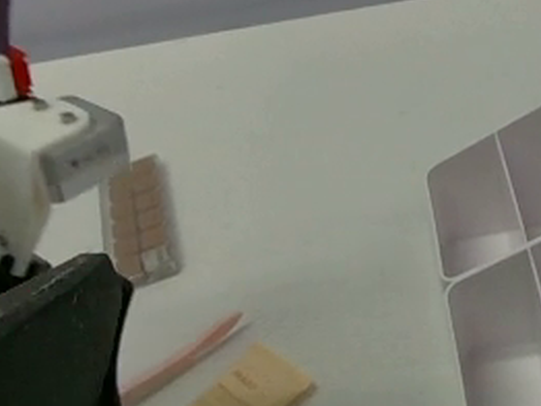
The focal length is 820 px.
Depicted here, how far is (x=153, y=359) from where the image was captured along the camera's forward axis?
0.548 metres

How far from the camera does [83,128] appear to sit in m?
0.316

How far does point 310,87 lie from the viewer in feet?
2.308

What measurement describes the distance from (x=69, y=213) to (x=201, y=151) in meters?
0.116

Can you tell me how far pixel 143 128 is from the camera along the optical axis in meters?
0.727

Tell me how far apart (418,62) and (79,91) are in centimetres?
32.8

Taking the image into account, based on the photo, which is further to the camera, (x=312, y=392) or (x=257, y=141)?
(x=257, y=141)

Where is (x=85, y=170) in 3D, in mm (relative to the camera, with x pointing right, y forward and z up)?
(-71, 323, 13)

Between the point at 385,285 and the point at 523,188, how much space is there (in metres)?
0.110

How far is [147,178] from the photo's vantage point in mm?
668

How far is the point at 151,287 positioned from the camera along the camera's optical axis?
0.593 metres

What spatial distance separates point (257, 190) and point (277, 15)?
0.899 ft

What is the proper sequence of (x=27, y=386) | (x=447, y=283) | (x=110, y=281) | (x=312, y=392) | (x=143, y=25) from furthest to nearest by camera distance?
(x=143, y=25)
(x=312, y=392)
(x=447, y=283)
(x=110, y=281)
(x=27, y=386)

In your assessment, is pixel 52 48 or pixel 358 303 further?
pixel 52 48

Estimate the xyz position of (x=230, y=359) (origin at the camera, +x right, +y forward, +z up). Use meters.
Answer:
(-0.024, 0.532, -0.100)

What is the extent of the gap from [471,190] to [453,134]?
0.389 ft

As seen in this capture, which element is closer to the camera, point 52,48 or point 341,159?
point 341,159

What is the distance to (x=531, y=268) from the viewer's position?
0.417 meters

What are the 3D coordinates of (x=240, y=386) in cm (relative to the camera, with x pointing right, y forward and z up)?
(-1.7, 50.4, -11.1)

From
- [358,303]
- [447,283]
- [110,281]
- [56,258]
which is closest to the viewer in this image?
[110,281]

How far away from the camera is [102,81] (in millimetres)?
799

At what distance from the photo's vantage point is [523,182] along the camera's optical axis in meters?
0.501

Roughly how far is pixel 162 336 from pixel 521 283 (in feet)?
0.818
